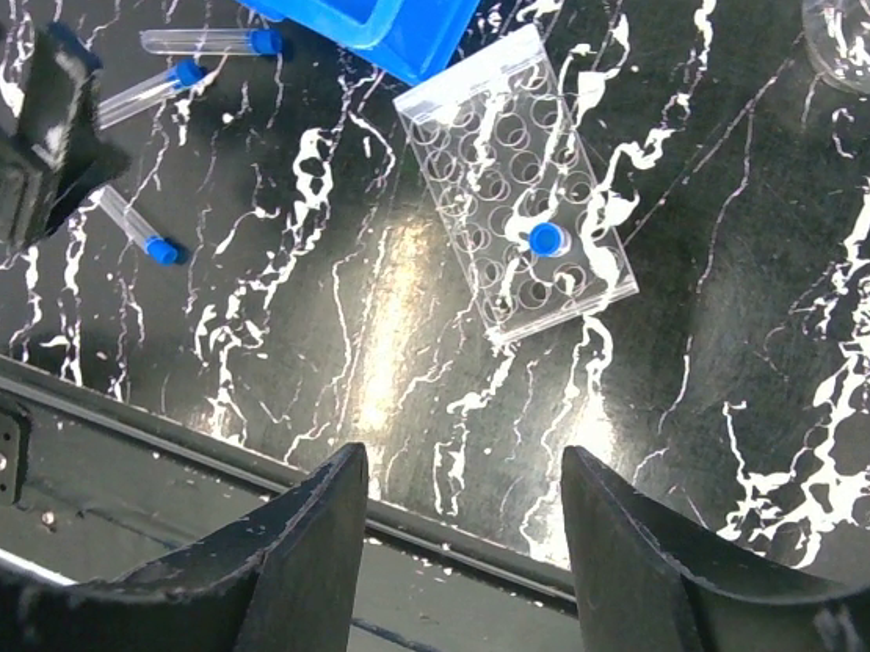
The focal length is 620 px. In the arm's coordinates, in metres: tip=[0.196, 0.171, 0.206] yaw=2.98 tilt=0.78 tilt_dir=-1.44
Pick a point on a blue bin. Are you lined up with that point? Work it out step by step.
Blue bin: at (409, 33)
Going straight down, the gripper lands at: (563, 365)
Error right in the image ≈ -0.064 m
Error up in the image ≈ 0.156 m
Image right, in the arm's axes = (cos(yaw), sin(yaw)) = (cos(2.98), sin(2.98)) = (-0.987, 0.161)
Image up, in the arm's axes = (-sin(yaw), cos(yaw)) = (-0.161, -0.987)
Move = error right × image right + error up × image up = -0.064 × (-0.987, 0.161) + 0.156 × (-0.161, -0.987) = (0.038, -0.164) m
New position = tip + move = (0.196, 0.171) + (0.038, -0.164) = (0.234, 0.007) m
Distance to move = √(0.038² + (-0.164)²) = 0.168 m
Lined up (within 0.02 m)? 0.168 ≥ 0.02, so no
